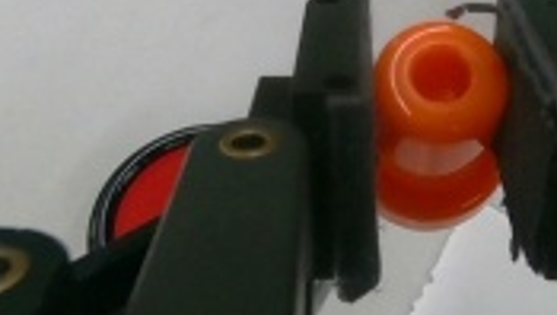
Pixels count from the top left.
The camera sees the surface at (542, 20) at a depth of 3.5 inches.
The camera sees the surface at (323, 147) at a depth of 3.1 inches.
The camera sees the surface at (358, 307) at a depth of 7.9 inches.
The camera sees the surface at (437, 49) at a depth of 3.8 inches.
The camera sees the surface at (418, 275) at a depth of 8.1 inches.
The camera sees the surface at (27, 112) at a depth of 9.4 inches.
